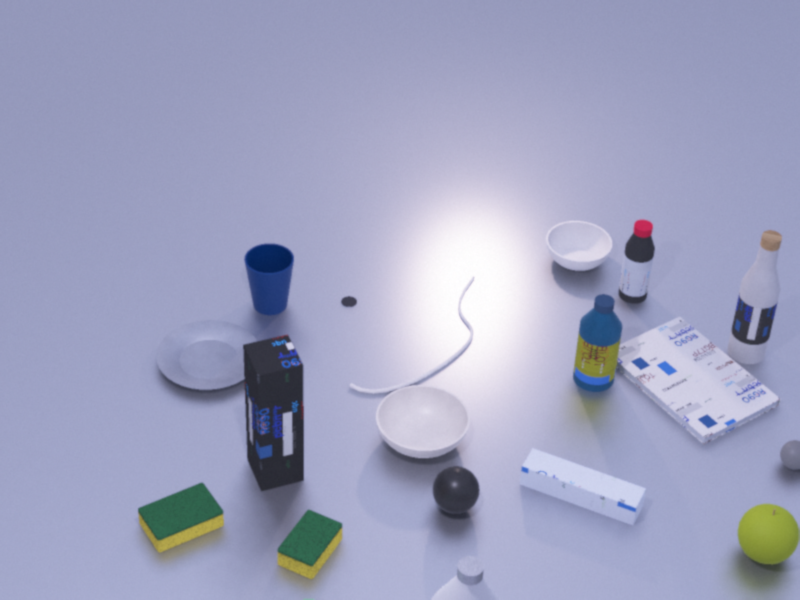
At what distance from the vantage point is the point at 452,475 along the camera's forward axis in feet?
7.639

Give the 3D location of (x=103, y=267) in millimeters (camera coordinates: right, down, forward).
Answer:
(-489, -54, 2757)

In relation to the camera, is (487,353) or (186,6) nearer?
(487,353)

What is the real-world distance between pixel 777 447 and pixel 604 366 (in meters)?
0.282

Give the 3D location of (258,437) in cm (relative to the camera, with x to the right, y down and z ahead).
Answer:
(-19.6, 19.1, 231.9)

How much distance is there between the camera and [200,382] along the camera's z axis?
2.536m

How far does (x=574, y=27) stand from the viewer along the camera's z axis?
339.5 centimetres

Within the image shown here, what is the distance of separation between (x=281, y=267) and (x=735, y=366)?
28.87 inches

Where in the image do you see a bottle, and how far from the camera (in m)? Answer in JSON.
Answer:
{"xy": [757, 303], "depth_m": 2.548}

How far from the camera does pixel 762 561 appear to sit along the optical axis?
2282 millimetres

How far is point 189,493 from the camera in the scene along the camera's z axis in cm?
233.4

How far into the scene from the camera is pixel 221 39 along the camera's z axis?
331.5cm

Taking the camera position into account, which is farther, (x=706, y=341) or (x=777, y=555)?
(x=706, y=341)

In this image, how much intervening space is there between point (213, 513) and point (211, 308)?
47.5 centimetres

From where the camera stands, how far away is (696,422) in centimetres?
250.1

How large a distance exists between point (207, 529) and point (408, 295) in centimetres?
59.6

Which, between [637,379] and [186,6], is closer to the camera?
[637,379]

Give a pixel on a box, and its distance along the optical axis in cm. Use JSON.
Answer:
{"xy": [274, 411], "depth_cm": 229.2}

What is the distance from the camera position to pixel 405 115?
3.130 metres
